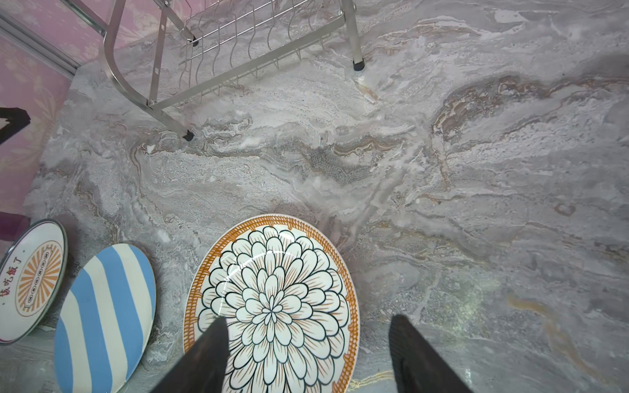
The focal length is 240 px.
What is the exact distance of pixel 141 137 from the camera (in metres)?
0.468

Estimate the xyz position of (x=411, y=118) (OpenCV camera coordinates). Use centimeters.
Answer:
(12.1, -9.2, 30.3)

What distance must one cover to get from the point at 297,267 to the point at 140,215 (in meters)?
0.305

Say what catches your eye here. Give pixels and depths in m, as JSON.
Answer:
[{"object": "grey marble table", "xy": [482, 170], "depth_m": 0.262}]

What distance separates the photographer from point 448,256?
9.75 inches

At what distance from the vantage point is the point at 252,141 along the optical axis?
375 millimetres

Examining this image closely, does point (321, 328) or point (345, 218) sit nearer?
point (321, 328)

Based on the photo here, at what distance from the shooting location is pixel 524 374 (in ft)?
0.676

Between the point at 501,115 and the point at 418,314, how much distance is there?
22.3 cm

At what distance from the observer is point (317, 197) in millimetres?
313

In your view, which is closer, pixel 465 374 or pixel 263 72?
pixel 465 374

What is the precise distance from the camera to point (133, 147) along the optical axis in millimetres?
467

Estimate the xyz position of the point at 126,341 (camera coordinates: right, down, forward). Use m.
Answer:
(-0.265, 0.191, 0.331)

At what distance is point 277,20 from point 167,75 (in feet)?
0.869

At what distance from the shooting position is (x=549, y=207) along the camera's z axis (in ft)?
0.769

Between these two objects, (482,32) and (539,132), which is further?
(482,32)

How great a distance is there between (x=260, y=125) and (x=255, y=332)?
0.903ft

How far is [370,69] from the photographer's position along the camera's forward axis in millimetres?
345
